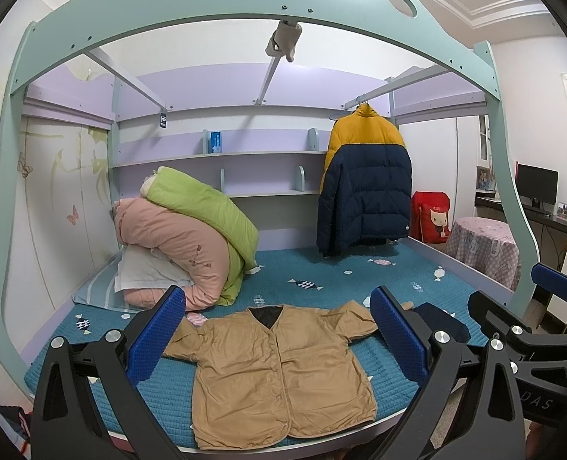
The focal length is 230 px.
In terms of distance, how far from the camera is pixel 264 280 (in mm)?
1152

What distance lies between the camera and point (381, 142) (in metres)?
1.15

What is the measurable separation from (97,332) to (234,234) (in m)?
0.76

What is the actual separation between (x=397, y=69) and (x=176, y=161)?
5.829 feet

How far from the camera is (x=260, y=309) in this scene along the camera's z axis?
34.47 inches

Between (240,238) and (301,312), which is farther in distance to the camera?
(240,238)

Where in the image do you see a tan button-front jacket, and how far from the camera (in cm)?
(279, 371), 56.1 cm

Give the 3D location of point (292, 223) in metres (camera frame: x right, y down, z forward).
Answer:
(0.062, -0.041, 1.526)

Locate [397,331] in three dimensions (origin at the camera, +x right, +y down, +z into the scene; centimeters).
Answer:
(5.1, 4.5, 8.6)

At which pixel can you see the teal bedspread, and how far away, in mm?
(316, 278), 1160 mm

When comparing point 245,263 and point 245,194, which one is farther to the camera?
point 245,194

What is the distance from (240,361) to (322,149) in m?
1.18

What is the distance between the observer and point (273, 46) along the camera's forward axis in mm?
500

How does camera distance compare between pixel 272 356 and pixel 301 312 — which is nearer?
pixel 272 356

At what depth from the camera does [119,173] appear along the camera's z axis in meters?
1.19

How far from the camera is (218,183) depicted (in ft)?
4.35

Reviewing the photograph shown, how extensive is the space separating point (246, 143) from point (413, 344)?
140.7 cm

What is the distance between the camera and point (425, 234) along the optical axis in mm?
1582

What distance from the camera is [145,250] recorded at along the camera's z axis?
85.4cm
